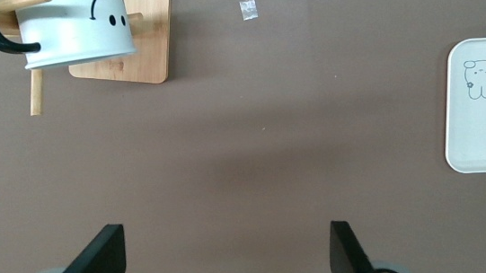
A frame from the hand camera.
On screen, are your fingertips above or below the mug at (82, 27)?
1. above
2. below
2

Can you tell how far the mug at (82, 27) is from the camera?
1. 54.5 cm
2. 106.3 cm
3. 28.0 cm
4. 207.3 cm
3

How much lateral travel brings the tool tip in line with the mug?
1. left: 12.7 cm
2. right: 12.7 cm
1

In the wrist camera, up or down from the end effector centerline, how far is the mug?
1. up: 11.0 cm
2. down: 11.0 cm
1

